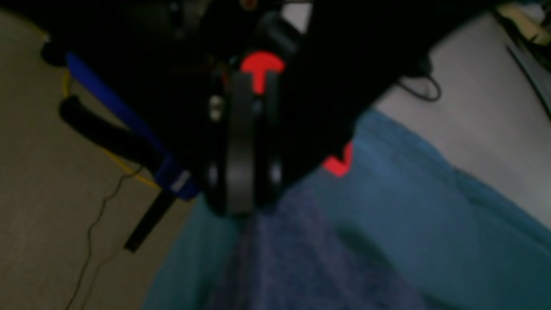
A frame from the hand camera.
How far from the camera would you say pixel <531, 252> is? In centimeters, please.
The camera is 28.1 centimeters from pixel <531, 252>.
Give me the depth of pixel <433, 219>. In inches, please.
That's 9.2 inches.
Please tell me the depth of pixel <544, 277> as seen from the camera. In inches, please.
Depth: 10.7 inches.
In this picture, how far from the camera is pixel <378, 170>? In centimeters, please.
The depth is 22.4 centimeters.
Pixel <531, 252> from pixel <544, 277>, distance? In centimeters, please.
1.9 centimeters
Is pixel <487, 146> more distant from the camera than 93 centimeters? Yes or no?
No
